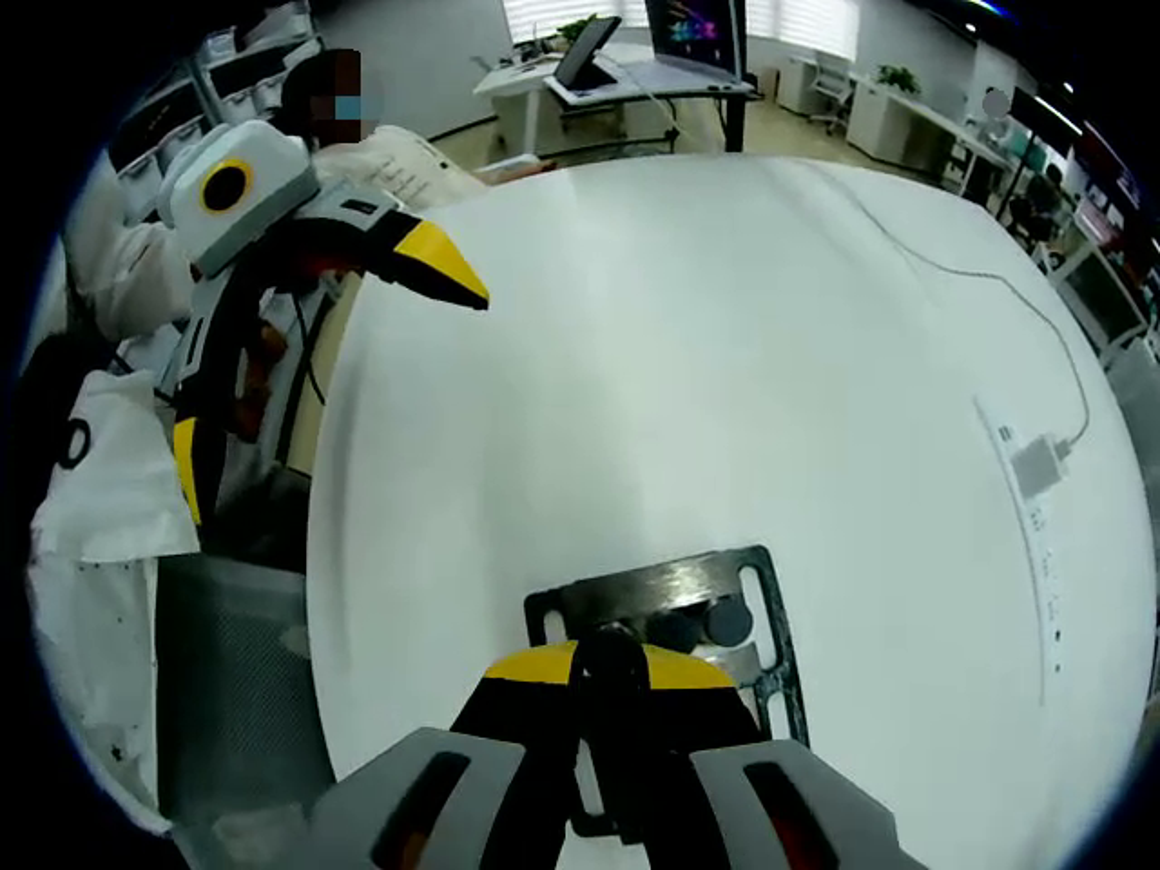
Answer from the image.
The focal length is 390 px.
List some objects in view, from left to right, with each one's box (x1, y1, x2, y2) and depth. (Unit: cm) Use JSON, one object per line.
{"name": "white desk", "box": [308, 156, 1155, 870], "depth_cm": 25.5}
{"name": "black metal bracket", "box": [524, 546, 808, 837], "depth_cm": 15.7}

